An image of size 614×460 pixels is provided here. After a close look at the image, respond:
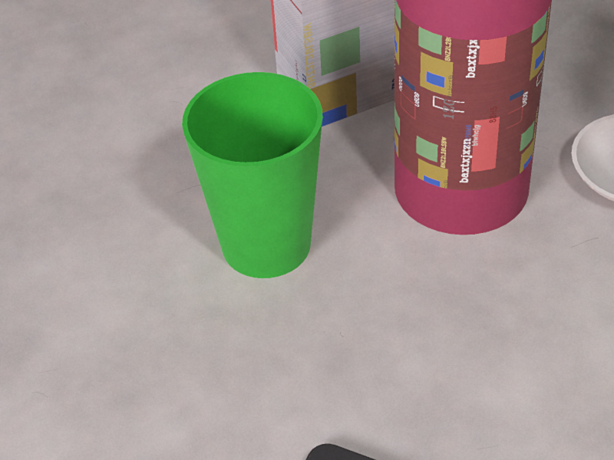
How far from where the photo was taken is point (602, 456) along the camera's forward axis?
653 mm

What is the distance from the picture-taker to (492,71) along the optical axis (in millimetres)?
672

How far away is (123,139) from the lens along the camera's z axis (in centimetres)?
84.6

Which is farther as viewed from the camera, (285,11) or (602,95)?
(602,95)

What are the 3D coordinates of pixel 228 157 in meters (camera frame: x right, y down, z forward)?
(-0.048, -0.045, 0.748)

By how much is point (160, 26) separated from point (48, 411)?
0.36 meters

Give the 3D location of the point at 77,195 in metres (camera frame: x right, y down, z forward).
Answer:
(-0.153, -0.023, 0.810)

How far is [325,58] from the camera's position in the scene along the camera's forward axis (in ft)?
2.63

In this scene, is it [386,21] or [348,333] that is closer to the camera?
[348,333]

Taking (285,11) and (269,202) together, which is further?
(285,11)

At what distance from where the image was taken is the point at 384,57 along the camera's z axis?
2.713ft

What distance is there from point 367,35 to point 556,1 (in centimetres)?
19.9

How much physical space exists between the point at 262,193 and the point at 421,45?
12.1cm

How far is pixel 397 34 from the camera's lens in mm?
696

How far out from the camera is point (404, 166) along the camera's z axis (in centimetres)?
75.6

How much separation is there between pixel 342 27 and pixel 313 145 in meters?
0.14

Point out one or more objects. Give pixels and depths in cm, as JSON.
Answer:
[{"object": "cup", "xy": [260, 192], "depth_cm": 68.4}]

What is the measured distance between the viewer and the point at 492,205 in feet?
2.47
